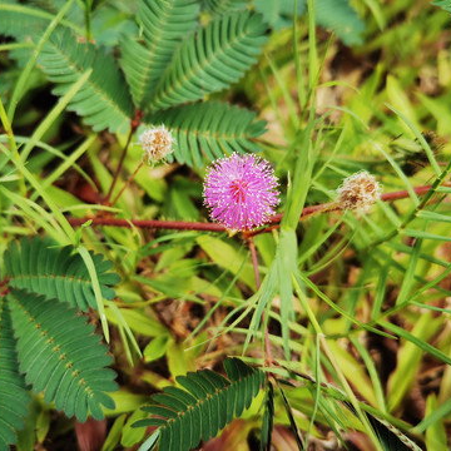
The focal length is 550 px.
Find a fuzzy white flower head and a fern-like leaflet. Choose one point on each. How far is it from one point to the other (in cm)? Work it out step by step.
Fuzzy white flower head: at (358, 192), depth ≈ 12.4 cm
Fern-like leaflet: at (62, 356), depth ≈ 12.5 cm
Difference across the image ≈ 7.7 cm
Depth difference = 12.5 - 12.4 = 0.1 cm
Total distance = √(difference across the image² + depth difference²) = √(7.7² + 0.1²) = 7.7 cm
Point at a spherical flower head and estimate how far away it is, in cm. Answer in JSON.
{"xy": [241, 192], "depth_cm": 12.7}
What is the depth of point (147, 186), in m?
0.180
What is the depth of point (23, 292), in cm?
13.7
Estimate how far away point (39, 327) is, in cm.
12.9
